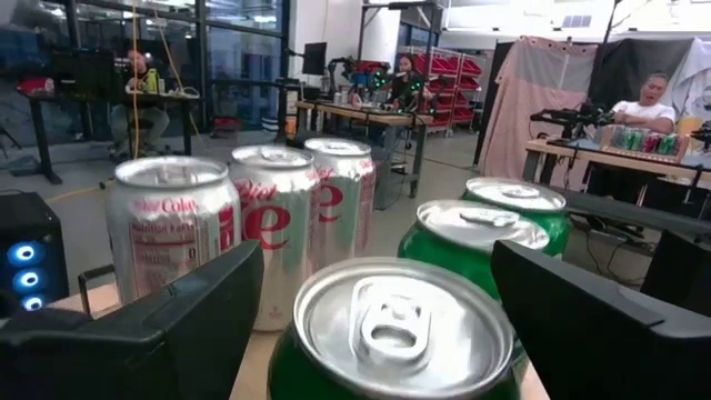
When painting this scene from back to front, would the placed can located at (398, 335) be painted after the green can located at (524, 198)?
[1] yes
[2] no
[1]

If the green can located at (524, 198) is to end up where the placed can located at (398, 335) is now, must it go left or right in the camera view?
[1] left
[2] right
[1]

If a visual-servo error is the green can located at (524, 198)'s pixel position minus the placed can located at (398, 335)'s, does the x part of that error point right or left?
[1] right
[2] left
[1]

